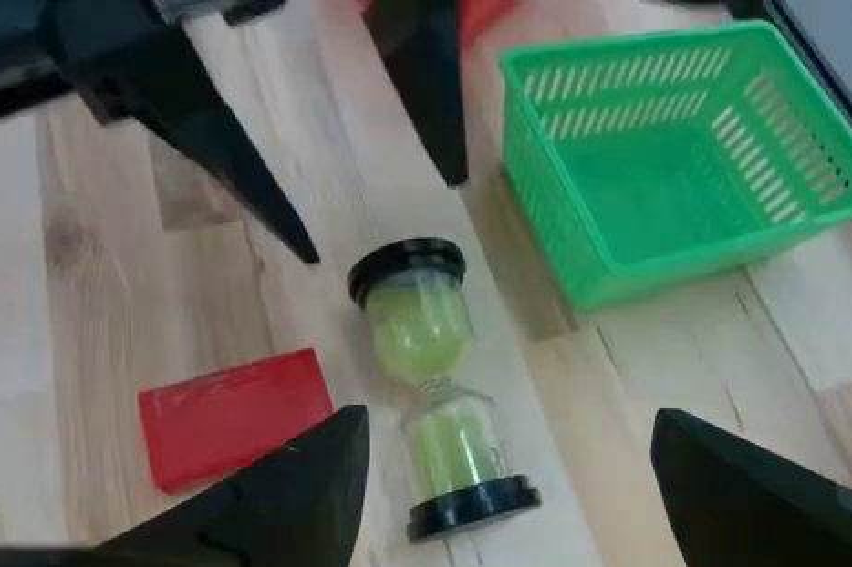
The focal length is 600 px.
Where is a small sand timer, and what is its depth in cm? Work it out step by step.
Position in the image: (409, 276)
Edge pixels: (393, 245), (476, 523)
Size in the image = sqrt((476 - 393)^2 + (523 - 245)^2) = 290 px
Real size: about 10.0 cm
Distance from the camera = focal length * real size / size in the image = 600 * 10.0 / 290 = 20.7 cm
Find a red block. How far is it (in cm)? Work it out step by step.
Position in the image: (227, 416)
Edge pixels: (146, 445), (329, 396)
Size in the image = sqrt((329 - 146)^2 + (445 - 396)^2) = 189 px
Real size: about 6.2 cm
Distance from the camera = focal length * real size / size in the image = 600 * 6.2 / 189 = 19.7 cm
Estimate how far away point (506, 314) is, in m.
0.261
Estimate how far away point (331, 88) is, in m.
0.296
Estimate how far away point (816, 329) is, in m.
0.291
